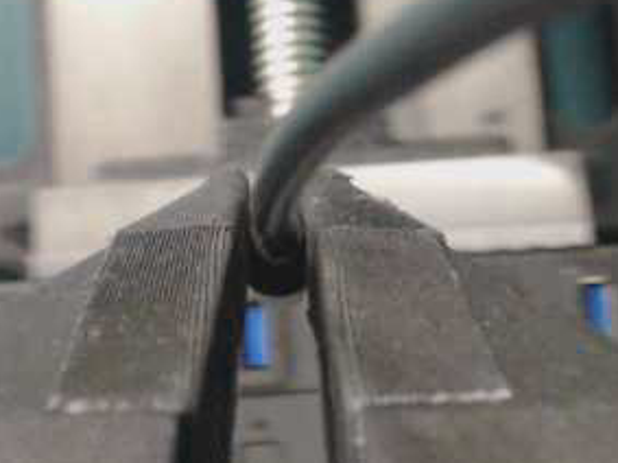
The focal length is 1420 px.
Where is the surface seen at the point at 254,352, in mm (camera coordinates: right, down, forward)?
(-10, 21, 248)

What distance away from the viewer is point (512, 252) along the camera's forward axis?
0.839 feet

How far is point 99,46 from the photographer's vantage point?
0.933 feet

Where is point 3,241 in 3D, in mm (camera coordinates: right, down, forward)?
(-63, 2, 294)

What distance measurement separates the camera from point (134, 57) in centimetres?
28.4

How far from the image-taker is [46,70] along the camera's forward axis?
287 mm

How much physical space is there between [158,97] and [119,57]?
11 millimetres

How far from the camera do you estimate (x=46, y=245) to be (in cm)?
25.2

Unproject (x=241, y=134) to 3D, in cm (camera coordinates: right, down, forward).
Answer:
(-1.3, -1.8, 26.3)

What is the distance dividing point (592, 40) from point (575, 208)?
76 millimetres

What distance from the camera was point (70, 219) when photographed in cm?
25.3

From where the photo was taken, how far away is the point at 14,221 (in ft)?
0.958

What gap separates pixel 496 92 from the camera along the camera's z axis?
28.6 cm

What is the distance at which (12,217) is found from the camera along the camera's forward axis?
292 millimetres
